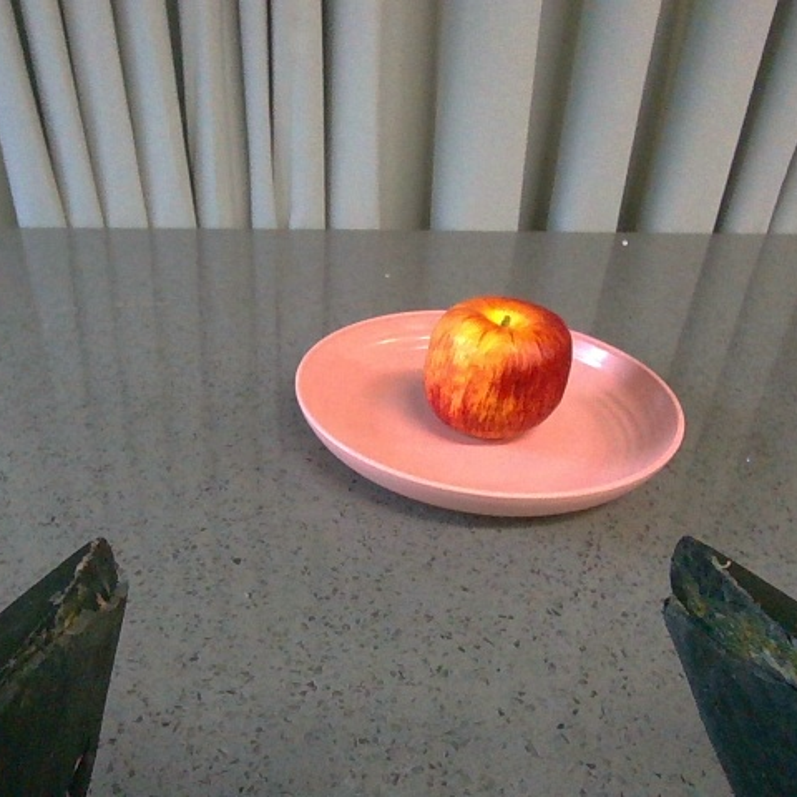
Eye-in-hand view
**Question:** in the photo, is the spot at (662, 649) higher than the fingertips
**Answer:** No.

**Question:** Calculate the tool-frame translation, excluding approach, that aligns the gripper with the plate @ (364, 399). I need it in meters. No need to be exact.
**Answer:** You'd move 0.02 m to the right and 0.11 m down.

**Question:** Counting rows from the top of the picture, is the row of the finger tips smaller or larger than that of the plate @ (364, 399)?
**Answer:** The row number is larger for the finger tips.

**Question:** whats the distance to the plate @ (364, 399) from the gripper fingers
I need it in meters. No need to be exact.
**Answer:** It measures 0.27 m.

